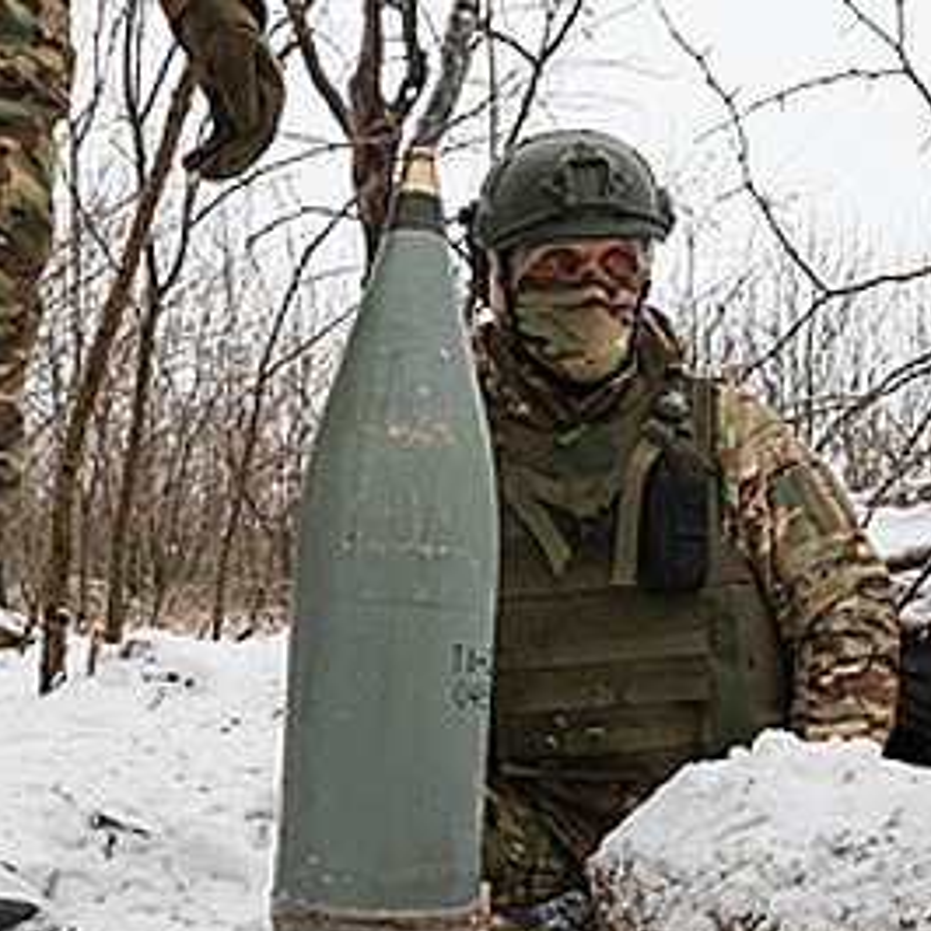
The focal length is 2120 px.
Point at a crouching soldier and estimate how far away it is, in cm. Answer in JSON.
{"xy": [635, 547], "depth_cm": 273.5}
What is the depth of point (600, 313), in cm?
271.6
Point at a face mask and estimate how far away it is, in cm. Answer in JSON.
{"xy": [579, 306], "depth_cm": 271.8}
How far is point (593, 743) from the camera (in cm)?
278.2
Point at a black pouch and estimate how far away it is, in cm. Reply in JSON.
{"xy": [673, 526], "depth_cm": 271.6}
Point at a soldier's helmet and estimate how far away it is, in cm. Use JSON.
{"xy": [568, 194], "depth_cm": 268.8}
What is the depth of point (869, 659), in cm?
273.5
